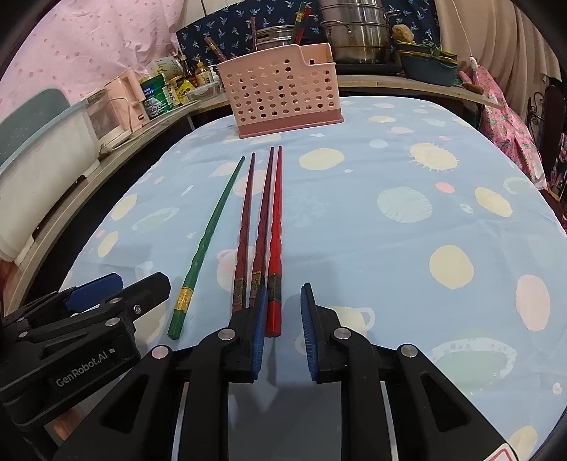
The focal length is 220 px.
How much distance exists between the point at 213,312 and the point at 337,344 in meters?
0.095

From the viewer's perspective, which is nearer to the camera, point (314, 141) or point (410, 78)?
point (314, 141)

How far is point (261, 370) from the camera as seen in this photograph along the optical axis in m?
0.104

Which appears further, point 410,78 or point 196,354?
point 410,78

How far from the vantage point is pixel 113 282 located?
0.141 metres

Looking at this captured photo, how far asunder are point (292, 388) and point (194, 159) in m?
0.361

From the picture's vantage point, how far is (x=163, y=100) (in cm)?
67.4

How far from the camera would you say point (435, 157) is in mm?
202

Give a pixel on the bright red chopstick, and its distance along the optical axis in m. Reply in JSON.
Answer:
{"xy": [275, 231], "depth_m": 0.172}

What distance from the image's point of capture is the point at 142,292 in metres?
0.103

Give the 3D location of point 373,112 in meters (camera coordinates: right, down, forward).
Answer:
(0.165, -0.235, 0.338)

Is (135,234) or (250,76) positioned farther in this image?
(250,76)

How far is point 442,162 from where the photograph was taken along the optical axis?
0.632 feet

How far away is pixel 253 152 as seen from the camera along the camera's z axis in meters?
0.286

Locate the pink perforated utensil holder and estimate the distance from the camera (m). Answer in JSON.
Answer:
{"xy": [279, 92], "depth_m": 0.290}

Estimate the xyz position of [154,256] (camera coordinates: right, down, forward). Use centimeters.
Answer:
(-12.7, 1.8, 18.7)

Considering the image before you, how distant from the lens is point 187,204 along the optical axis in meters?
0.237

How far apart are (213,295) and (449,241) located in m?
0.175

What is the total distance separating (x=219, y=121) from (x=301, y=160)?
1.322 feet
